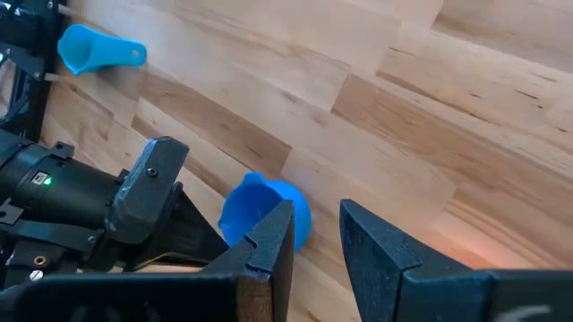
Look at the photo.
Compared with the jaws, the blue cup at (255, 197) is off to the left.
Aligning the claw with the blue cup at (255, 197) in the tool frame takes 4.2 cm to the left and 6.0 cm down.
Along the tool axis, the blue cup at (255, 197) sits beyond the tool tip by 12.7 cm.
